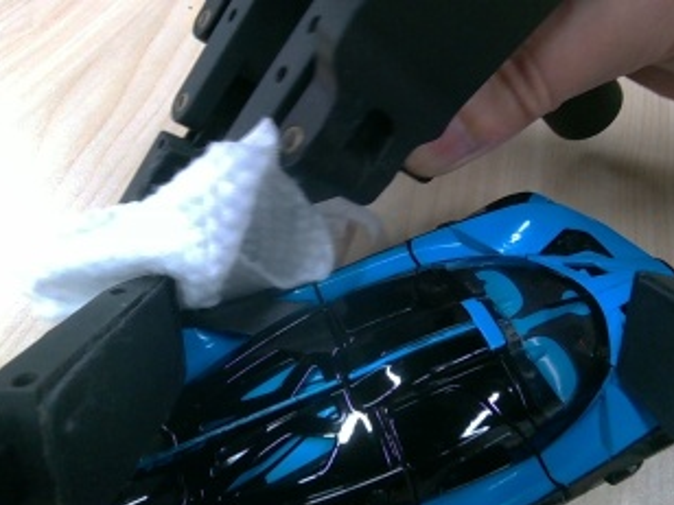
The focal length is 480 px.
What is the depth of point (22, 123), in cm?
17.4
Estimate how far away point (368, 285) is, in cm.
10.5
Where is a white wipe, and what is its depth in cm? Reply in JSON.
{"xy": [230, 235], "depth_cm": 8.5}
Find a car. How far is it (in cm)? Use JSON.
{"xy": [403, 396], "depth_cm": 8.4}
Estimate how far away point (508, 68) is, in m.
0.091
